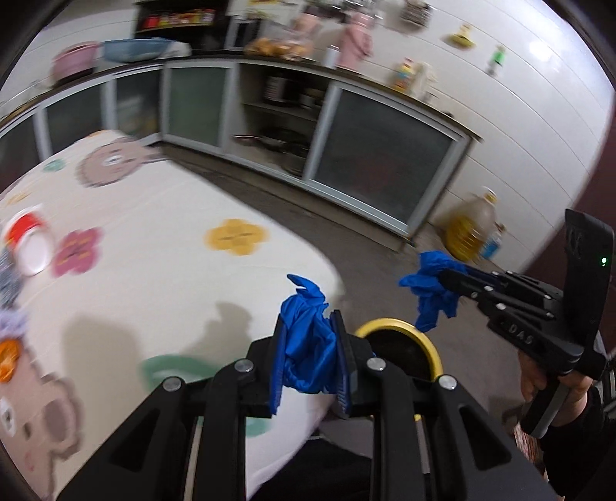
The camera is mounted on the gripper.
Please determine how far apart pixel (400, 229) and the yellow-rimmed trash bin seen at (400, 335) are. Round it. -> My estimate is 65 centimetres.
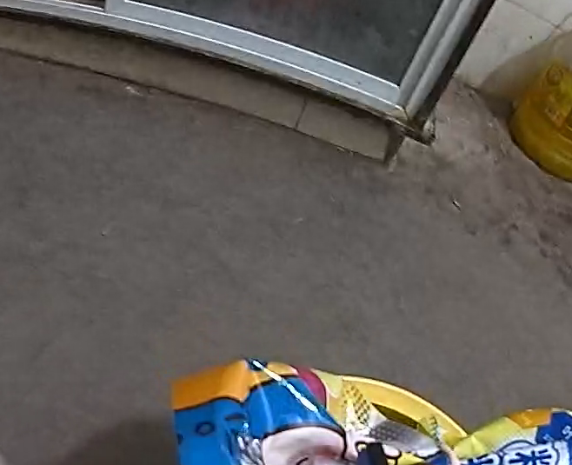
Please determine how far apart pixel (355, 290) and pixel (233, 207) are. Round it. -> My estimate is 24 centimetres.
